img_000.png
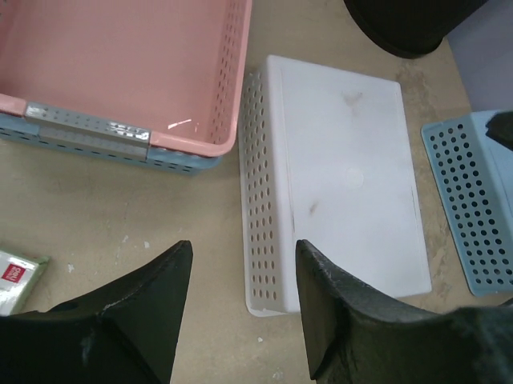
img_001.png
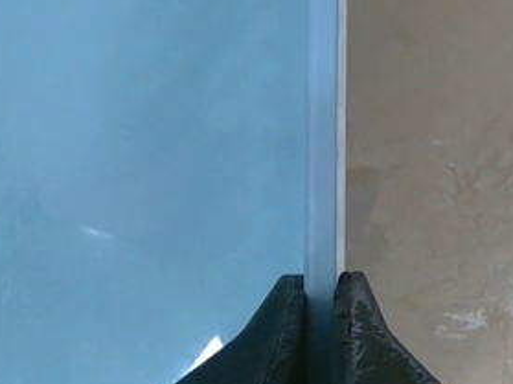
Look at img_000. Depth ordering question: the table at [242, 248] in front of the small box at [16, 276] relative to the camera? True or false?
false
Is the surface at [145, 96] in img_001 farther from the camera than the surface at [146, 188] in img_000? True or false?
false
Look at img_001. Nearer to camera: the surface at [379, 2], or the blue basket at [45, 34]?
blue basket at [45, 34]
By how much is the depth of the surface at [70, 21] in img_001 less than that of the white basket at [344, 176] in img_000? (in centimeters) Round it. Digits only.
7
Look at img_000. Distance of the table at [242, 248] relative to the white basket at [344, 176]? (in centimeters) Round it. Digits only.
14
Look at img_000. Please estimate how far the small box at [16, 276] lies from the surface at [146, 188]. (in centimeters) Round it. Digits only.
14
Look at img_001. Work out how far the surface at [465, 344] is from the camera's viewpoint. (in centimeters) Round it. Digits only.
32
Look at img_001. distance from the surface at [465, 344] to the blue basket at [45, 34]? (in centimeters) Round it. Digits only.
22
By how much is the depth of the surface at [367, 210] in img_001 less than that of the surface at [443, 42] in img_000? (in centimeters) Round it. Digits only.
28
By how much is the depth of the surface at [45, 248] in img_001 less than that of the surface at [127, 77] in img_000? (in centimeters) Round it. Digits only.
8
